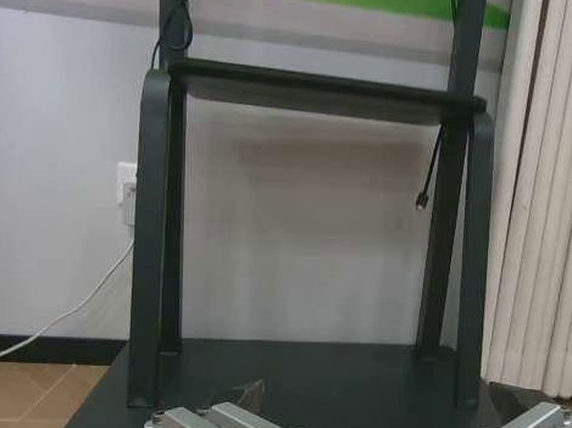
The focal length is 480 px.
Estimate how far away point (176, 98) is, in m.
0.793
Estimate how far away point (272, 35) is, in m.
0.923
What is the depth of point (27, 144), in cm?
90.6
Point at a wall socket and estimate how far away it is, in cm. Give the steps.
Position in the image: (125, 168)
Endpoints: (126, 162), (126, 223)
Size in the image = 223 - 162 = 61 px
Physical size ≈ 12.0 cm
Distance from the camera = focal length × physical size / size in the image = 480 × 12.0 / 61 = 94.4 cm
